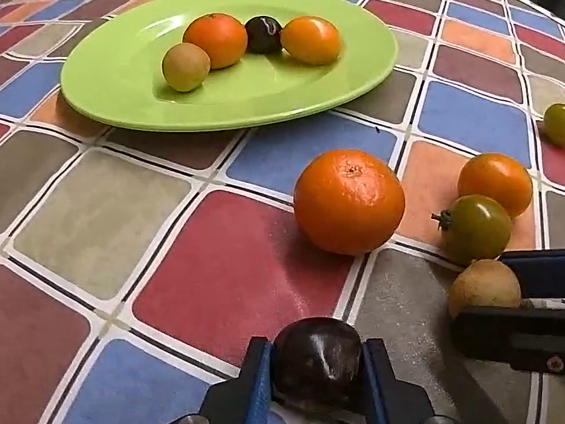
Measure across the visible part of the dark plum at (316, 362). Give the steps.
Real size ≈ 2.7 cm
Endpoints: (315, 411), (317, 317)
Apparent size = √((317 - 315)² + (411 - 317)²) = 94 px
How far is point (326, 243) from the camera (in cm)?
14.0
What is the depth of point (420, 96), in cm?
23.5
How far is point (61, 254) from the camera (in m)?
0.147
